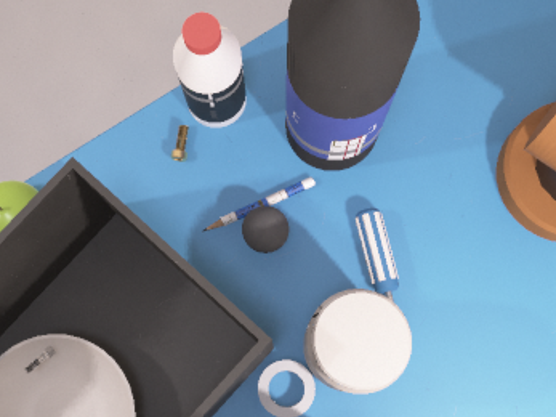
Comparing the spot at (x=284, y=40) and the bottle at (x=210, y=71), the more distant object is the spot at (x=284, y=40).
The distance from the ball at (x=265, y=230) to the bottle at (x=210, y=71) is 148 mm.
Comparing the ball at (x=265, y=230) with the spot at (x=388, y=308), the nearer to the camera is the spot at (x=388, y=308).
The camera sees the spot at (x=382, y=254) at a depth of 734 mm.
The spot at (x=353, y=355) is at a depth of 616 mm.
